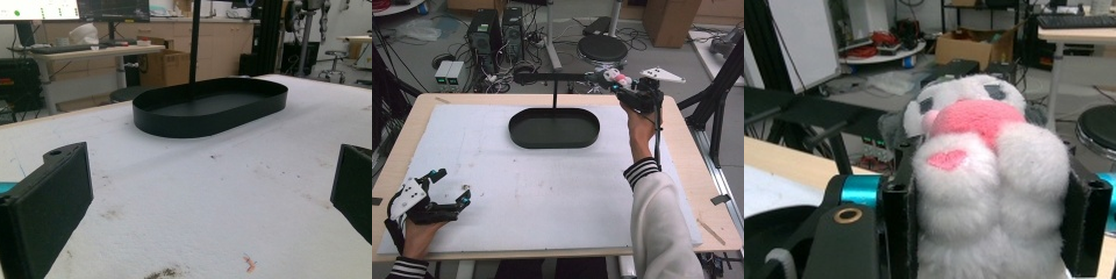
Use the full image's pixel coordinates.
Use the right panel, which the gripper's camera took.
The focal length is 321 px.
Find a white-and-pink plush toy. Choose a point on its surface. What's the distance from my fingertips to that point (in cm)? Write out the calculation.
Where the fingertips would meet: pixel (973, 167), depth ≈ 11.2 cm
White-and-pink plush toy: pixel (988, 187), depth ≈ 7.9 cm
Forward = object depth - fingertip depth = 7.9 - 11.2 = -3.3 cm
Right of the fingertips ≈ 0.1 cm
Down from the fingertips ≈ 0.3 cm
Straight-line distance = sqrt(forward^2 + right^2 + down^2) = sqrt((-3.3)^2 + 0.1^2 + 0.3^2) = 3.3 cm
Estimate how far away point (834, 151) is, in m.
0.269
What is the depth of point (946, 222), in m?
0.078
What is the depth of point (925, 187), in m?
0.080
